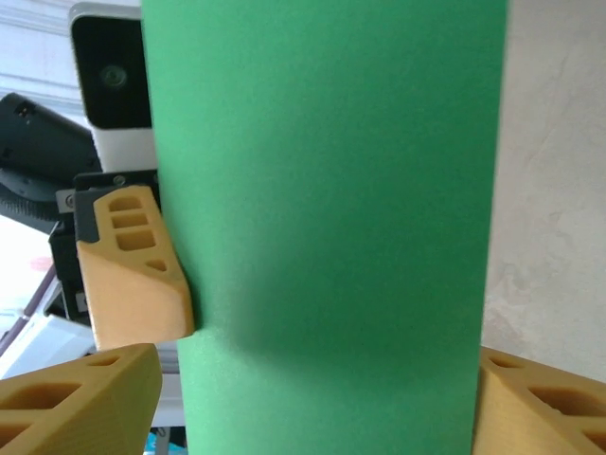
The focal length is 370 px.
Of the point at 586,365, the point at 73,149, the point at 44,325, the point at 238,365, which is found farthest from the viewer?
the point at 44,325

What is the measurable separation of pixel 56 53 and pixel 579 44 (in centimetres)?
64.5

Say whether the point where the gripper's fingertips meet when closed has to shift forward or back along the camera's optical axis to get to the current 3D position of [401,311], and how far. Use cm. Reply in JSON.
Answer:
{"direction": "back", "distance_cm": 2.3}

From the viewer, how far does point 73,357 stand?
314 mm

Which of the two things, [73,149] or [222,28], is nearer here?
[222,28]

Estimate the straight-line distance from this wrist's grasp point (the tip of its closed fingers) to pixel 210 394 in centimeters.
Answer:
2.8

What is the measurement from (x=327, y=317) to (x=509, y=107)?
1.053 feet

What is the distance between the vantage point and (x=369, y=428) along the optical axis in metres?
0.08

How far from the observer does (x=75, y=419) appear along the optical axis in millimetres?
61

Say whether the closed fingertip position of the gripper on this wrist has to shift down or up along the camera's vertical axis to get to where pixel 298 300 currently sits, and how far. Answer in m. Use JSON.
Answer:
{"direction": "up", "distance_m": 0.018}

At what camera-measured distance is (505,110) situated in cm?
32.2

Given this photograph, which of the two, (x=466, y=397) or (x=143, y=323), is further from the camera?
(x=143, y=323)

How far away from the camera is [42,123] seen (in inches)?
7.92

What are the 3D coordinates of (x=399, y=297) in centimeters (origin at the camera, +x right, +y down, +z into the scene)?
(1.9, 1.4, 7.1)

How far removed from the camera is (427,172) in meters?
0.06

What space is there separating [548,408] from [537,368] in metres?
0.01

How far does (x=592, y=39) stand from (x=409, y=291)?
0.29m

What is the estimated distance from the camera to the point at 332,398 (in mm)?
79

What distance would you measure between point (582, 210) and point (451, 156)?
24.2cm

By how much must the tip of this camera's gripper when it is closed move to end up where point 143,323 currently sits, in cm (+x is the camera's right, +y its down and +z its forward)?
(-4.4, -0.7, 0.9)

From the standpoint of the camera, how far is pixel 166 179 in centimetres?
10.7

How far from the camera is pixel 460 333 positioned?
0.231ft

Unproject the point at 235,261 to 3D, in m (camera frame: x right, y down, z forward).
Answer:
(-0.014, 0.008, 0.081)

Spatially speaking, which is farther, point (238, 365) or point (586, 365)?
point (586, 365)

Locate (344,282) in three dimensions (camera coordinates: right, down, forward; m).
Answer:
(0.008, 0.011, 0.072)

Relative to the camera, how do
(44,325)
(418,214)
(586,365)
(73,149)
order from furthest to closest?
(44,325) > (586,365) > (73,149) > (418,214)

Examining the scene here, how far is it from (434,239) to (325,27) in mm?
42
